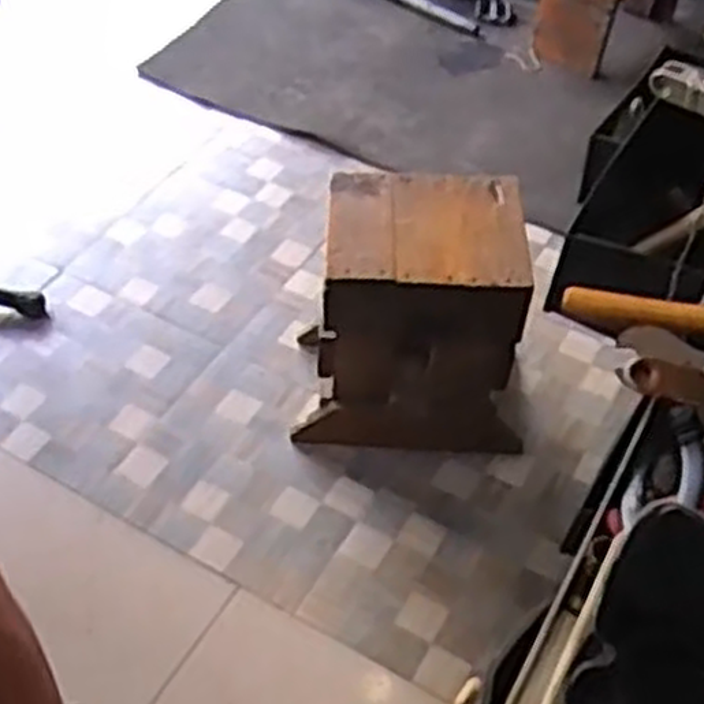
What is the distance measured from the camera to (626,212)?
1286 mm

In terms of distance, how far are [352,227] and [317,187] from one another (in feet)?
2.169

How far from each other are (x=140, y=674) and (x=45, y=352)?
2.132ft

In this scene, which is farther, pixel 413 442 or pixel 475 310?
pixel 413 442

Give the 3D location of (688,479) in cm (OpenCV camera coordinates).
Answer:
(22.5, 8.5, 71.3)

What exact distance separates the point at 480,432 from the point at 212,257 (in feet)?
2.189

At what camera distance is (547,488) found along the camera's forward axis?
5.739 feet

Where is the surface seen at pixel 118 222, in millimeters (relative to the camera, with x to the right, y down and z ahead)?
(-485, -270, 2131)

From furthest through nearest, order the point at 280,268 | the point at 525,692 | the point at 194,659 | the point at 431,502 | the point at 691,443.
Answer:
the point at 280,268 → the point at 431,502 → the point at 194,659 → the point at 691,443 → the point at 525,692

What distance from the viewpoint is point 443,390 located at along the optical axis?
170.6 centimetres

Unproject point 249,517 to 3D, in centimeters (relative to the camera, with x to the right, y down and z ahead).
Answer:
(-16.6, 26.7, 168.3)

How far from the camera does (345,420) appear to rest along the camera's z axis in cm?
175.3

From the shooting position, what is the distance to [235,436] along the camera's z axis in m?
1.795

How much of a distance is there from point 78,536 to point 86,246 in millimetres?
674

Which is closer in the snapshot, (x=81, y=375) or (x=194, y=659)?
(x=194, y=659)

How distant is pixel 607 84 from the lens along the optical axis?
8.404 ft

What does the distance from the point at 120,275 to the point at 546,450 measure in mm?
879

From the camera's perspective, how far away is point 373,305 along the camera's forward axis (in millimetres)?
1557

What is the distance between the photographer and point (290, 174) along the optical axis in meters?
2.244

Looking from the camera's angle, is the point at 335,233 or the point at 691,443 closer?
the point at 691,443

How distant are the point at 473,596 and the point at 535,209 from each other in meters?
0.938

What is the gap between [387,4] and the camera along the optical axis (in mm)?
2652

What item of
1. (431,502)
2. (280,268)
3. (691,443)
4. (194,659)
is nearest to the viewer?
(691,443)
